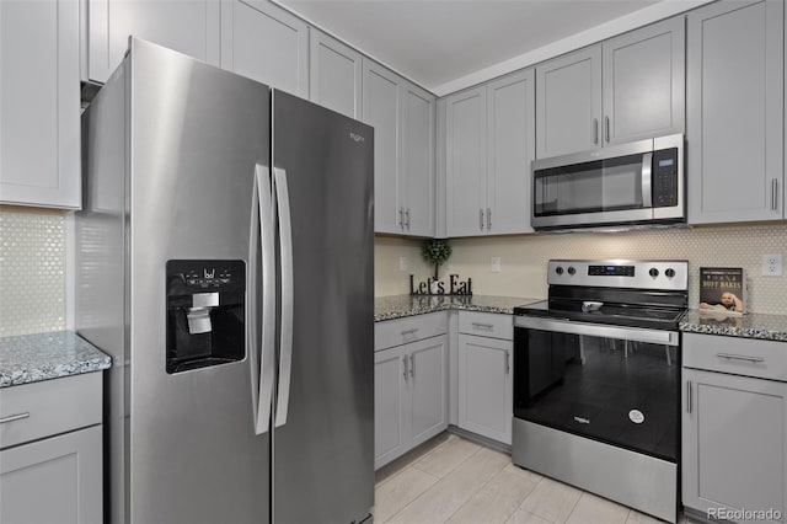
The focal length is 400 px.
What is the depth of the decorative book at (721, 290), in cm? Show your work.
Edges: (698, 290), (744, 290)
Real span ≈ 24.2 cm
Apparent span = 744 − 698 = 46 px
Depth = focal length × real span / apparent span = 400 × 24.2 / 46 = 210.4 cm
